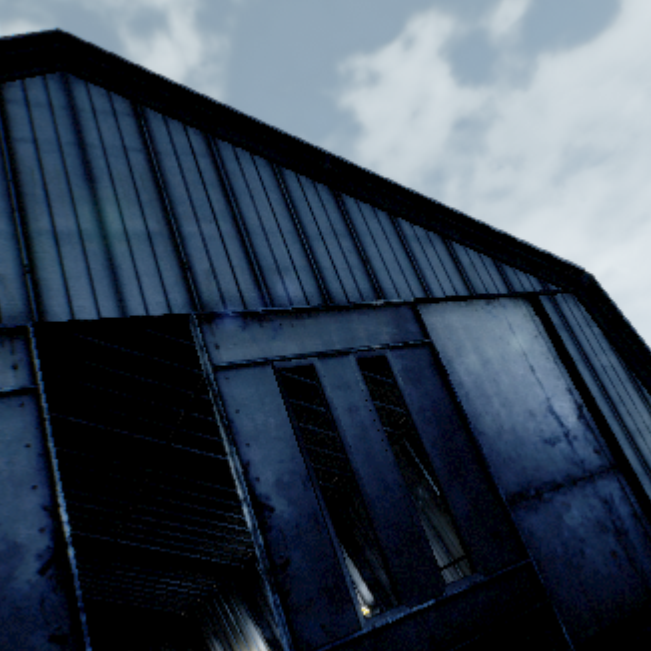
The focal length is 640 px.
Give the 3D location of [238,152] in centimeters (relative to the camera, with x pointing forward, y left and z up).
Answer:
(1364, 172, 359)

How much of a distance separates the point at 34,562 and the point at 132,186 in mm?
6642

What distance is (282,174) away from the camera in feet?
45.4

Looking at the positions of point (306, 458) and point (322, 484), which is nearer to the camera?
point (306, 458)

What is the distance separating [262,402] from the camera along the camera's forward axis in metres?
10.4

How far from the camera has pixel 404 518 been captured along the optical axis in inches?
404

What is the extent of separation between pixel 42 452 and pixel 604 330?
12.7 m

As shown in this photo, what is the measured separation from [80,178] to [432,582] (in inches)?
353

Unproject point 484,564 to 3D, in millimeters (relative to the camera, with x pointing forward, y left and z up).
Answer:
(10368, -2685, -3978)

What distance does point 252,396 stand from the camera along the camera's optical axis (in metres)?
10.4

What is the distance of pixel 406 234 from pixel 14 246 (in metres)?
7.78

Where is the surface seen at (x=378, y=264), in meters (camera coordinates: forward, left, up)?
(13.53, -1.19, 1.29)

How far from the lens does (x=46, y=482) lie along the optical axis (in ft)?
28.1

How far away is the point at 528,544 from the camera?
11.1 meters

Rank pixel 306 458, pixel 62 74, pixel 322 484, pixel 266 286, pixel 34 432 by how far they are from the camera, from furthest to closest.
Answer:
pixel 322 484, pixel 62 74, pixel 266 286, pixel 306 458, pixel 34 432

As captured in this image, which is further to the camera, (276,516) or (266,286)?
(266,286)

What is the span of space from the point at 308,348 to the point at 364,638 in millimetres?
4741

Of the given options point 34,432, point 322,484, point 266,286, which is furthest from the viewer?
point 322,484

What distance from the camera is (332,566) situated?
937 cm

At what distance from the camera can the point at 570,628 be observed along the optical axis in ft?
34.5

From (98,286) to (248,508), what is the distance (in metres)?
4.27

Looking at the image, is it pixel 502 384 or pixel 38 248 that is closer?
pixel 38 248

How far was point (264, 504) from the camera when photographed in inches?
374
